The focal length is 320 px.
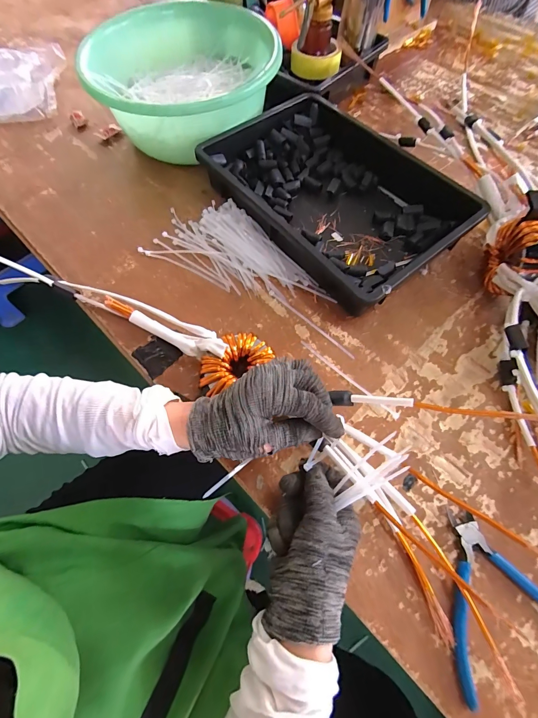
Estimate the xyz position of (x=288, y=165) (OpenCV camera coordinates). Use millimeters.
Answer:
(33, -329, 540)

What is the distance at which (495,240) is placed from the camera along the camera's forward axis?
1.358 ft

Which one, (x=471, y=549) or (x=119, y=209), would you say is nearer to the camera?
(x=471, y=549)

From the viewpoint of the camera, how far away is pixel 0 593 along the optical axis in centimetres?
25.8

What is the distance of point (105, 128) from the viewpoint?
0.581 m

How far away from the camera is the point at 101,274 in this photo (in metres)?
0.459

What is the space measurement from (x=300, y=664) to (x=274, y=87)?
759 millimetres

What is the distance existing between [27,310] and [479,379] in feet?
4.936

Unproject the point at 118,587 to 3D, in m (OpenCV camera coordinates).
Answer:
(-0.172, 0.261, 0.364)

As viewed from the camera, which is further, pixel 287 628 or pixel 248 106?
pixel 248 106

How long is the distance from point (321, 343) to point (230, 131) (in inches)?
14.85

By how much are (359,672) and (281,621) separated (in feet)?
1.314

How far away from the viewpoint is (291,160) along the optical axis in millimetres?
540

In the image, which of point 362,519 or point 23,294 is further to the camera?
point 23,294

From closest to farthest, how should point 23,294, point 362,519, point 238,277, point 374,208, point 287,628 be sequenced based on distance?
point 287,628
point 362,519
point 238,277
point 374,208
point 23,294

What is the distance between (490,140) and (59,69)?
84.0 centimetres

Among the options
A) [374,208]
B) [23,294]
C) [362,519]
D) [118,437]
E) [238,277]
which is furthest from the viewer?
[23,294]

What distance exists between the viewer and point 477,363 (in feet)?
1.309

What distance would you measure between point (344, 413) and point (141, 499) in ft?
0.977

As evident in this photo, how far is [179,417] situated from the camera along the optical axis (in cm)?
28.7

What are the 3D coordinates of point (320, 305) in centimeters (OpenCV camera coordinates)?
(7.1, -7.4, 44.0)

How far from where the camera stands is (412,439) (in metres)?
0.362

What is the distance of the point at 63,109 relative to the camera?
2.022 ft
